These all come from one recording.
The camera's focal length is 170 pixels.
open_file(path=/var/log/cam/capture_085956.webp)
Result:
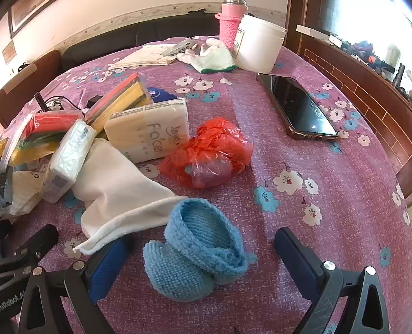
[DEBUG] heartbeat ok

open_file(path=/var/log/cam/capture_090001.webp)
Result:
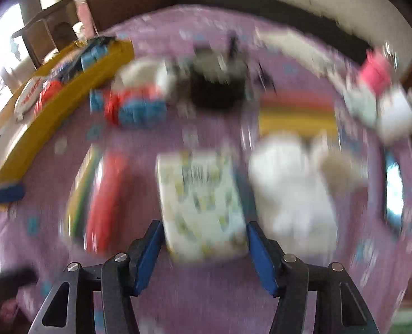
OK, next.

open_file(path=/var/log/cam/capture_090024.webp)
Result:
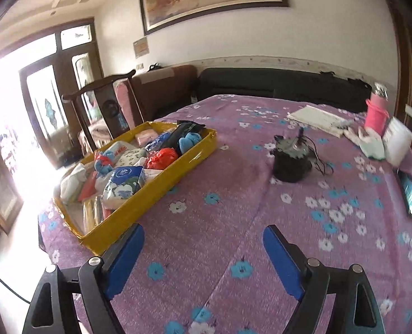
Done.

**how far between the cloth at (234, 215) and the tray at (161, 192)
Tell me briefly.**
About 11.6 centimeters, straight-line.

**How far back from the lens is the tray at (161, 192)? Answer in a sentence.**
I'd estimate 25.7 centimeters.

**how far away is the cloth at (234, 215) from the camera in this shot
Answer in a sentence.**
That's 21.9 centimeters.

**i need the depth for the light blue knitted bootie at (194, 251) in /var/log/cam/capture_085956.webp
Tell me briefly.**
About 6.1 centimeters from the camera.

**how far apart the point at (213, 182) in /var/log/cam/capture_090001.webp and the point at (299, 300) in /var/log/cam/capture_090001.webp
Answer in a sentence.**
The distance is about 8.4 centimeters.

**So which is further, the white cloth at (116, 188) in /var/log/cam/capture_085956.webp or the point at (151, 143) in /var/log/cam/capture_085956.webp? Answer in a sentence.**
I'd go with the point at (151, 143) in /var/log/cam/capture_085956.webp.

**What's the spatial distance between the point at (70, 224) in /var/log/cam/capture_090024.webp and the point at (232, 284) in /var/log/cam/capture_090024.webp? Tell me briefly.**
About 23.2 centimeters, straight-line.

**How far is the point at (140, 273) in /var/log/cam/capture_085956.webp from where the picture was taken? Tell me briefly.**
Estimated at 9.1 centimeters.

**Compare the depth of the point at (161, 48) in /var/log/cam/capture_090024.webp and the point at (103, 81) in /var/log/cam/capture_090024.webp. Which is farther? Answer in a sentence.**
The point at (161, 48) in /var/log/cam/capture_090024.webp, it's more distant.

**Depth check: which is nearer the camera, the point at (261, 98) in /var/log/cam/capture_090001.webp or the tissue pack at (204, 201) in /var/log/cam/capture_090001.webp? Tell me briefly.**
The tissue pack at (204, 201) in /var/log/cam/capture_090001.webp, it seems.

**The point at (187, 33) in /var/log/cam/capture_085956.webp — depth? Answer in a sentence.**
I'd say 107.1 centimeters.

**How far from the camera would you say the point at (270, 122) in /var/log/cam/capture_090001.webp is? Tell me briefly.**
Estimated at 14.9 centimeters.

